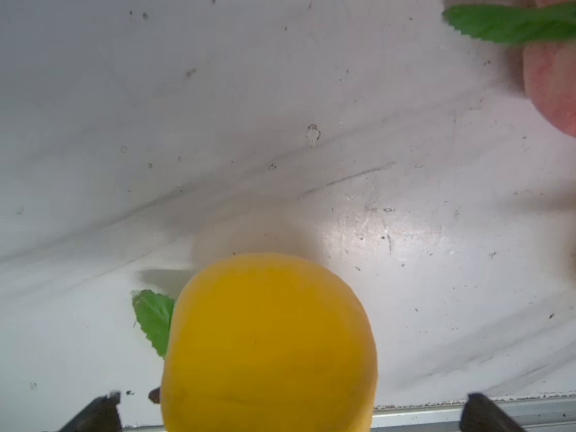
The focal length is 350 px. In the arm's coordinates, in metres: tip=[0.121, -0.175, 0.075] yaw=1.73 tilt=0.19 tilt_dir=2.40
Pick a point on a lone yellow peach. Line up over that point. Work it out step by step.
Lone yellow peach: pixel (267, 373)
Spot straight below the gripper: (281, 409)
Error right in the picture ≈ -0.003 m
Error up in the picture ≈ 0.011 m
Picture right, in the arm's axes = (cos(yaw), sin(yaw)) = (cos(1.73), sin(1.73)) = (-0.159, 0.987)
Picture up, in the arm's axes = (-sin(yaw), cos(yaw)) = (-0.987, -0.159)
Move = error right × picture right + error up × picture up = -0.003 × (-0.159, 0.987) + 0.011 × (-0.987, -0.159) = (-0.010, -0.005) m
Target = tip + move = (0.121, -0.175) + (-0.010, -0.005) = (0.111, -0.180) m
Distance to move = √((-0.010)² + (-0.005)²) = 0.011 m
Lined up to begin with (within 0.02 m)? 0.011 < 0.02, so yes
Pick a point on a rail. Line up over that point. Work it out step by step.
Rail: pixel (574, 417)
Spot straight below the gripper: (281, 409)
Error right in the picture ≈ 0.190 m
Error up in the picture ≈ -0.103 m
Picture right, in the arm's axes = (cos(yaw), sin(yaw)) = (cos(1.73), sin(1.73)) = (-0.159, 0.987)
Picture up, in the arm's axes = (-sin(yaw), cos(yaw)) = (-0.987, -0.159)
Move = error right × picture right + error up × picture up = 0.190 × (-0.159, 0.987) + (-0.103) × (-0.987, -0.159) = (0.071, 0.204) m
Target = tip + move = (0.121, -0.175) + (0.071, 0.204) = (0.192, 0.029) m
Distance to move = √(0.071² + 0.204²) = 0.216 m
Lined up to begin with (within 0.02 m)? 0.216 ≥ 0.02, so no
